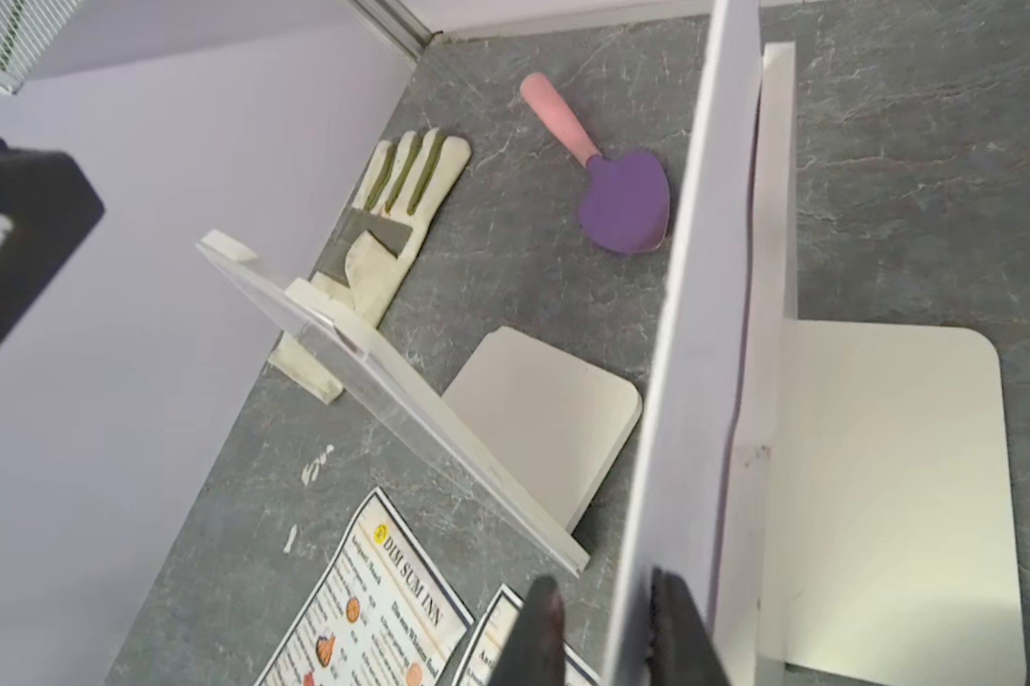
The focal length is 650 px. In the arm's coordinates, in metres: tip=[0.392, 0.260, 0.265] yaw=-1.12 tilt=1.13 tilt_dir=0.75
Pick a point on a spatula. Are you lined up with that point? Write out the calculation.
Spatula: at (624, 212)
Where the gripper would land if lowered vertically: (913, 677)
Offset right in the image ≈ -0.130 m
Offset up in the image ≈ 0.267 m
Image right, in the arm's axes = (cos(yaw), sin(yaw)) = (cos(-1.12), sin(-1.12)) = (0.436, -0.900)
Image up, in the arm's axes = (-sin(yaw), cos(yaw)) = (0.900, 0.436)
Move = offset right · image right + offset up · image up = -0.130 · (0.436, -0.900) + 0.267 · (0.900, 0.436) = (0.184, 0.233) m
New position = tip + move = (0.392, 0.260) + (0.184, 0.233) = (0.576, 0.493) m
Distance to move = √(0.184² + 0.233²) = 0.297 m
Lined up (within 0.02 m)? 0.297 ≥ 0.02, so no
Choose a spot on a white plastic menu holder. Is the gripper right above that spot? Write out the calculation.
White plastic menu holder: at (342, 341)
Where the gripper would land if lowered vertically: (913, 677)
Offset right in the image ≈ -0.147 m
Offset up in the image ≈ 0.098 m
Image right, in the arm's axes = (cos(yaw), sin(yaw)) = (cos(-1.12), sin(-1.12)) = (0.436, -0.900)
Image up, in the arm's axes = (-sin(yaw), cos(yaw)) = (0.900, 0.436)
Move = offset right · image right + offset up · image up = -0.147 · (0.436, -0.900) + 0.098 · (0.900, 0.436) = (0.024, 0.175) m
New position = tip + move = (0.392, 0.260) + (0.024, 0.175) = (0.416, 0.435) m
Distance to move = √(0.024² + 0.175²) = 0.177 m
Lined up (within 0.02 m)? 0.177 ≥ 0.02, so no
